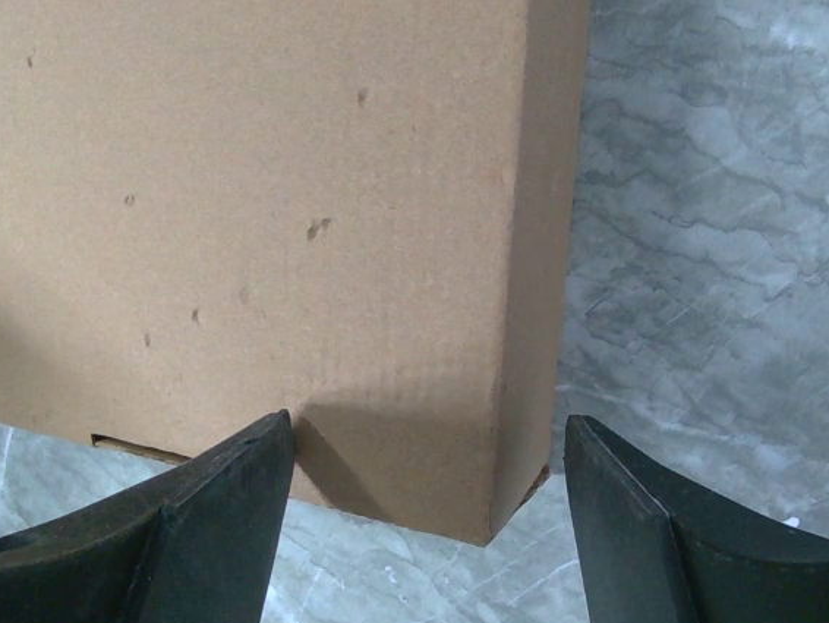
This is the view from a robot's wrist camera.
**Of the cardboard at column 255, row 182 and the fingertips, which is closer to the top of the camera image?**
the cardboard at column 255, row 182

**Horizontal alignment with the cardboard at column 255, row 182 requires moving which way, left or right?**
left

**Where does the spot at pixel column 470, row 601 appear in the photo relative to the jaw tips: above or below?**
below

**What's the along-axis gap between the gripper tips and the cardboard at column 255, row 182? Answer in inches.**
1.6

